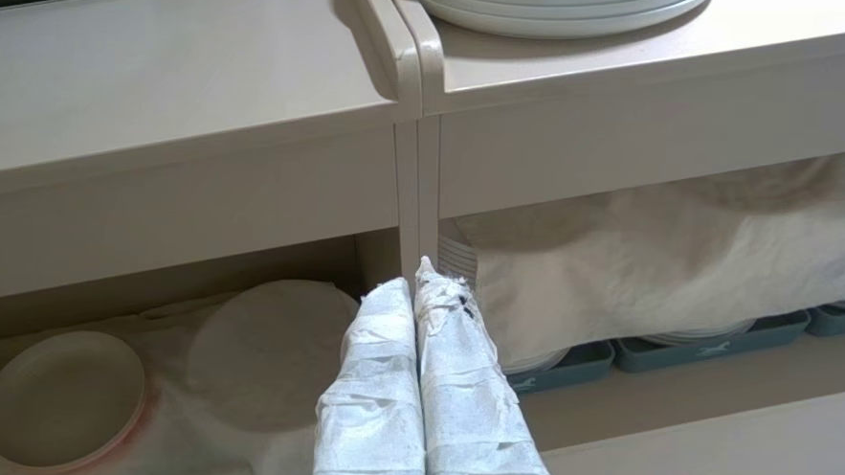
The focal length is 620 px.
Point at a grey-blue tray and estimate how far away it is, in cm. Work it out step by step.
Pixel: (642, 356)
Edge pixels: (615, 357), (803, 328)
Size in the image = sqrt((803 - 615)**2 + (357 - 328)**2) = 190 px
Physical size ~ 25.6 cm
Depth = focal length * physical size / size in the image = 620 * 25.6 / 190 = 83.5 cm
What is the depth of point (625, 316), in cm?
70.9
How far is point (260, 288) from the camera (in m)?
0.85
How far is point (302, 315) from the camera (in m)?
0.81
